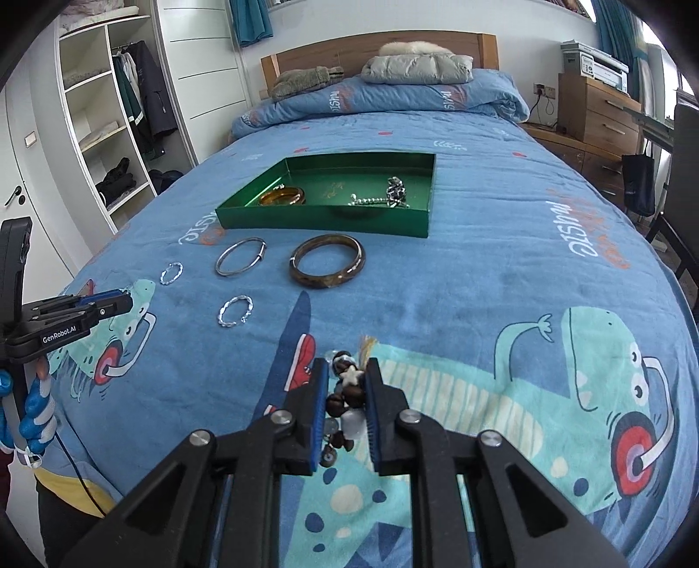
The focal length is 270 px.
Q1. From the camera, how far is the spot at (x=506, y=176)? (Unit: centimetres) A rough figure will do.
A1. 39

Q2. What depth would a depth sensor at the camera report for the spot at (x=167, y=143)? (Unit: centimetres) A rough figure will do.
A2. 123

Q3. Which lies at a shorter distance from the camera: the spot at (x=407, y=299) or the spot at (x=409, y=247)?
A3. spot at (x=407, y=299)

